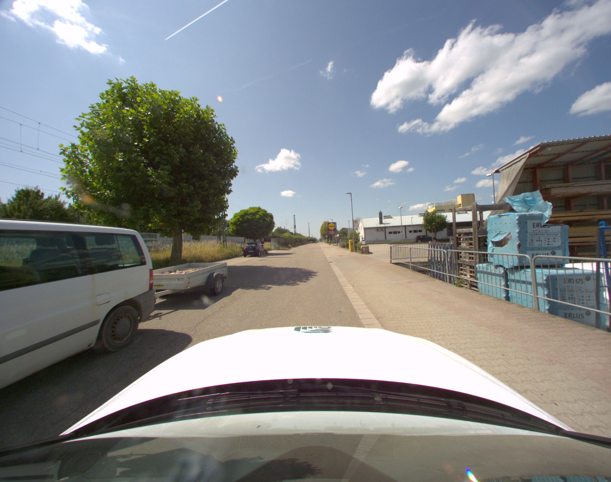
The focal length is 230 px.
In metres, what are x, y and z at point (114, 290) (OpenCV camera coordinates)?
(-2.78, 0.72, 3.26)

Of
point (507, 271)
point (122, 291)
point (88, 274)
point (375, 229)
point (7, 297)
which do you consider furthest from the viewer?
point (375, 229)

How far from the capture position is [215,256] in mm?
18922

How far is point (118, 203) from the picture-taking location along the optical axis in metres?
9.57

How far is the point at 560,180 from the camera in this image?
39.4ft

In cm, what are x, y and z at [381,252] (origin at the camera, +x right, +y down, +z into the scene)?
(699, 123, 2244)

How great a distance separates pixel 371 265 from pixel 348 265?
1282mm

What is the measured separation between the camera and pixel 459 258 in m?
7.74

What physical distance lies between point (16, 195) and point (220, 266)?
34.2 meters

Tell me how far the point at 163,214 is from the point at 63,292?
7855 millimetres

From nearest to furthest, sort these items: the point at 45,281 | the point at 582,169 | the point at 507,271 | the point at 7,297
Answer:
the point at 7,297 → the point at 45,281 → the point at 507,271 → the point at 582,169

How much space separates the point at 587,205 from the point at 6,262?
65.5 feet

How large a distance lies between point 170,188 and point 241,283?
534cm

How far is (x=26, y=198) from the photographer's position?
81.8 ft

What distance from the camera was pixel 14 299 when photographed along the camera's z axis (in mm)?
2178

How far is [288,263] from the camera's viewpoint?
15.5 meters

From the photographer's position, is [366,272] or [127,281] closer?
[127,281]

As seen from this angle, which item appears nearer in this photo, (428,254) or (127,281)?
(127,281)

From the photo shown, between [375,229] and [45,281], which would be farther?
[375,229]

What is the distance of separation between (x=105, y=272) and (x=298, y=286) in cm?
515

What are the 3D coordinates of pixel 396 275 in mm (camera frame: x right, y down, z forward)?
(3422, 1375, 9021)

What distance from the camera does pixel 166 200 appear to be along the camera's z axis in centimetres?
1065

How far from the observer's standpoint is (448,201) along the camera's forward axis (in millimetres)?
79884
